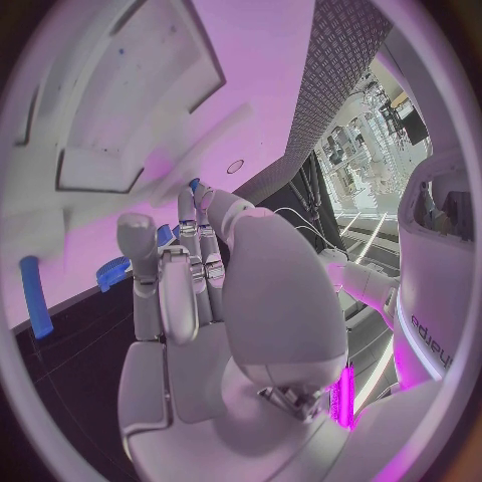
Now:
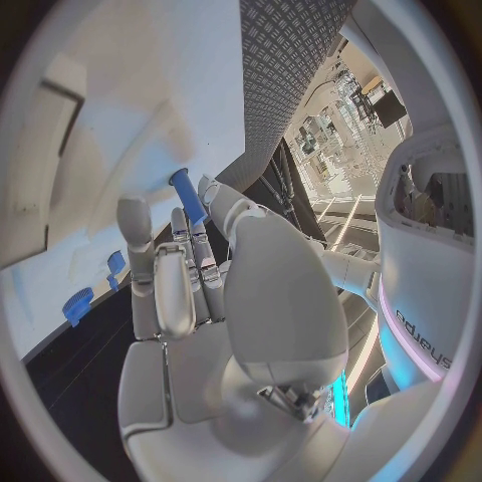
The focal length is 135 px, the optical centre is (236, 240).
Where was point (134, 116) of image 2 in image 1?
[226, 107]
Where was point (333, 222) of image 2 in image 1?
[357, 238]
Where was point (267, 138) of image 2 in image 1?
[304, 143]
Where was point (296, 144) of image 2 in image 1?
[324, 153]
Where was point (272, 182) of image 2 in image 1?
[300, 188]
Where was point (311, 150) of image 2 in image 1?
[339, 161]
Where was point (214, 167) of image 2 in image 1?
[258, 164]
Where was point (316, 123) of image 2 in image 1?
[345, 133]
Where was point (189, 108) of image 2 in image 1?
[258, 112]
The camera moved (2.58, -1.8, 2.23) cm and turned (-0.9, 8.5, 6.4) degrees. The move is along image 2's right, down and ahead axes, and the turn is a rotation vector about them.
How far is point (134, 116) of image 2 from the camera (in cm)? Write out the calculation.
In image 1: (226, 107)
Lens distortion: too large to triangulate
Depth by eye ≈ 4.4 cm
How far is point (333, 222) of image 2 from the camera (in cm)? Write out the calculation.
In image 1: (357, 238)
Lens distortion: too large to triangulate
Depth by eye ≈ 356.1 cm
